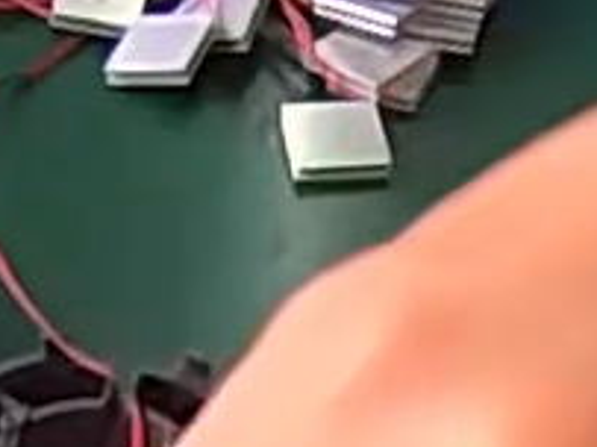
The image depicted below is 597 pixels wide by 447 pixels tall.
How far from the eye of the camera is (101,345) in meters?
0.40

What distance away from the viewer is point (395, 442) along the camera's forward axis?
0.533ft

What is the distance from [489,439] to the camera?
0.16 m

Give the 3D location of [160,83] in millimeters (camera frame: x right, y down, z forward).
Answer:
(-30, -30, 404)

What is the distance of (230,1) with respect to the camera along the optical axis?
1.377 feet

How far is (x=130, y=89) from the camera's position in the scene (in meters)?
0.41

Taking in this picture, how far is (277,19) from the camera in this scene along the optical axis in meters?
0.43

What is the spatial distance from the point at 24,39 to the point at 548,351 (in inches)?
10.75

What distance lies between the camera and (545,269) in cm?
17.2

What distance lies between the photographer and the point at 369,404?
0.17 meters

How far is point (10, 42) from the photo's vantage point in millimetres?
418

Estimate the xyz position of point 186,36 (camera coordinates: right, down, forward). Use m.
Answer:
(-0.024, -0.041, 0.405)

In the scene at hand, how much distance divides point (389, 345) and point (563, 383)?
1.7 centimetres

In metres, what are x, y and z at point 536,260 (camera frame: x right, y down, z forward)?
(0.022, 0.003, 0.173)
